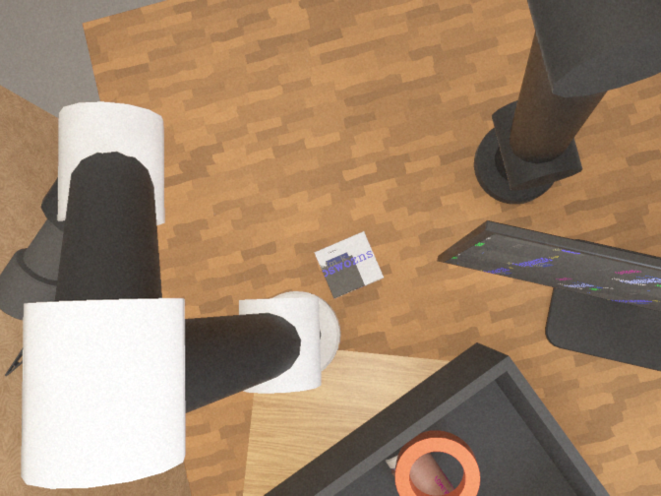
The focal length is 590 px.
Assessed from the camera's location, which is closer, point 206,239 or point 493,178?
point 493,178

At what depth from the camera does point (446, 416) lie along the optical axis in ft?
2.91

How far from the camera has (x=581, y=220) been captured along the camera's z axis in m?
0.90

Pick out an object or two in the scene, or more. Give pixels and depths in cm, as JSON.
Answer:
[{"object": "monitor", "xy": [627, 284], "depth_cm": 58.1}, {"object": "box", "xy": [348, 265], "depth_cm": 89.4}]

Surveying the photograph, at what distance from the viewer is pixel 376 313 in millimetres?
911

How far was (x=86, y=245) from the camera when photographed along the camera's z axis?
463 millimetres

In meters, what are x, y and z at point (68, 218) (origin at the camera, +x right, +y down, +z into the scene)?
(-0.222, -0.025, 0.512)

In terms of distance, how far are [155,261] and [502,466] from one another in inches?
25.11

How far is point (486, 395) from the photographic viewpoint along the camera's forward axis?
884mm

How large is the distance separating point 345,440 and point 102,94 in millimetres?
670

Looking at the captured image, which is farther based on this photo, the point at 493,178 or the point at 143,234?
the point at 493,178

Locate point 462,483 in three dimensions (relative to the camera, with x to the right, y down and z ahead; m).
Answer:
(0.181, 0.322, 0.797)

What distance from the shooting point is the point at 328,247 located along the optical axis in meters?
0.90

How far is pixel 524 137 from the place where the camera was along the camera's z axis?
65.0 centimetres

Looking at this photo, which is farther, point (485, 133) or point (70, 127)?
point (485, 133)

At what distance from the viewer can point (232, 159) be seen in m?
0.95

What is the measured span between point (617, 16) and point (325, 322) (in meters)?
0.64

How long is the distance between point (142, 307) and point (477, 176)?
648 millimetres
